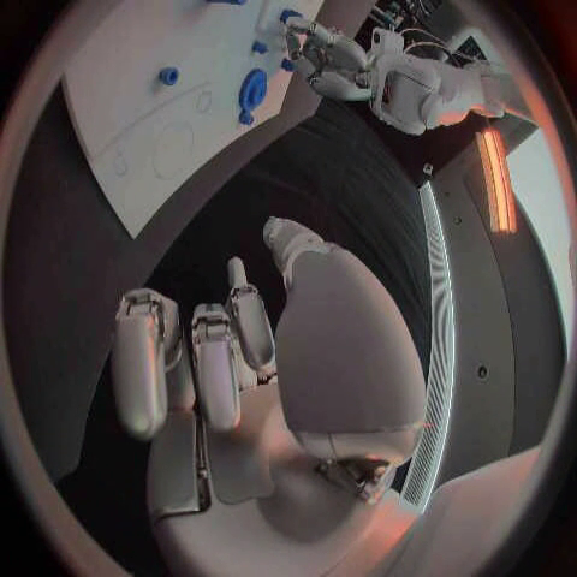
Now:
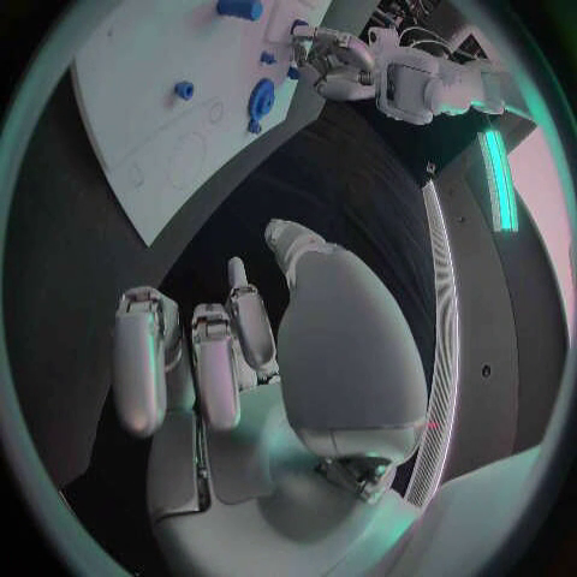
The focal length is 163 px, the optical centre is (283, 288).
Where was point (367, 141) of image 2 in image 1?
[364, 140]
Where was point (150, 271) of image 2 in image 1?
[138, 264]
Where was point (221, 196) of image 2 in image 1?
[212, 189]
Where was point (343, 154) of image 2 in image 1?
[340, 153]
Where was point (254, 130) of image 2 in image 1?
[245, 121]
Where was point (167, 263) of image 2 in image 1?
[155, 257]
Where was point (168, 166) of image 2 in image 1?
[154, 155]
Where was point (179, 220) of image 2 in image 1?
[167, 212]
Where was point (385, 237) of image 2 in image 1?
[381, 236]
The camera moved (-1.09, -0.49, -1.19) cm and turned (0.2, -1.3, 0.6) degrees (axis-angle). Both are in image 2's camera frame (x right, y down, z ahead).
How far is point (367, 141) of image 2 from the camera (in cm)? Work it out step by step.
In image 1: (364, 140)
Lens distortion: too large to triangulate
Depth by eye ≈ 136.8 cm
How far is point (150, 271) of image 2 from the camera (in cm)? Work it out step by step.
In image 1: (138, 264)
Lens distortion: too large to triangulate
Depth by eye ≈ 20.8 cm
